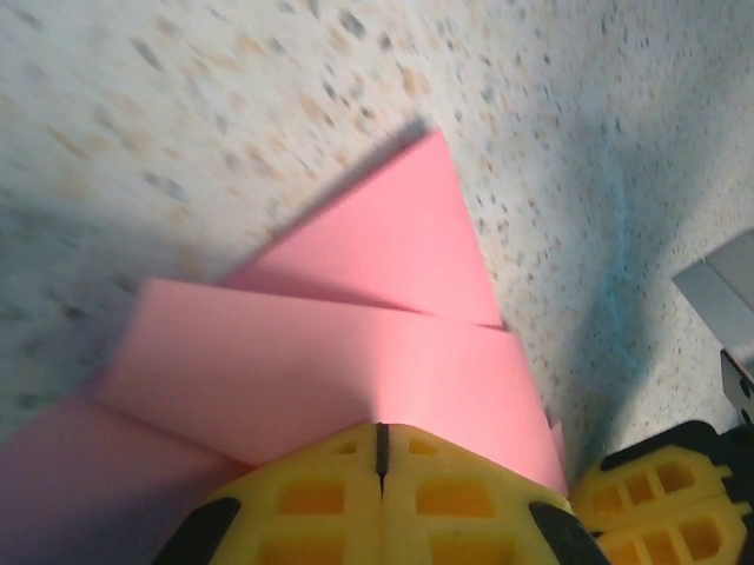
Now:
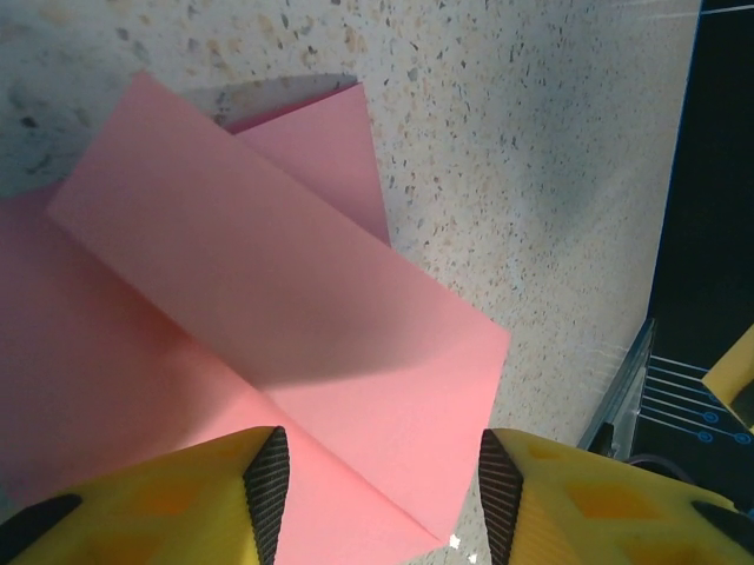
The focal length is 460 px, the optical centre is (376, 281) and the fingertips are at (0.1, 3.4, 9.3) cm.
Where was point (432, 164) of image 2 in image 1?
[525, 188]
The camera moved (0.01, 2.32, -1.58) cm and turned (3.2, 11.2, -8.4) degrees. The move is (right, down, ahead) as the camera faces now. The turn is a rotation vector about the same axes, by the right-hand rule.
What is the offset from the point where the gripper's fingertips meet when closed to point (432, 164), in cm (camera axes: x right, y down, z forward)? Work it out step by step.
Same point in image 1: (525, 188)
Lens distortion: small
Corrected for the turn = (525, 188) rotated by (-3.2, -11.2, 8.4) degrees = (439, 233)
Parallax in y = 233 - 164 = 69 px
Pixels from centre = 233 - 281 = -48 px
Depth = (focal length * move down - pixels from centre * move ahead) / parallax = (460 * 2.32 - (-48) * (-1.58)) / 69 = (1067.2 - 75.84) / 69 = 991.36 / 69 = 14.4 cm
Right of the camera = (x - centre x) * depth / focal length = (432 - 376) * 14.4 / 460 = 1.8 cm
Down from the camera = (y - centre y) * depth / focal length = (164 - 281) * 14.4 / 460 = -3.7 cm
Offset = (right, down, depth) - fingertips = (1.8, -3.7, 14.4) - (0.1, 3.4, 9.3) = (1.7, -7.1, 5.1) cm
Between the fingers? no
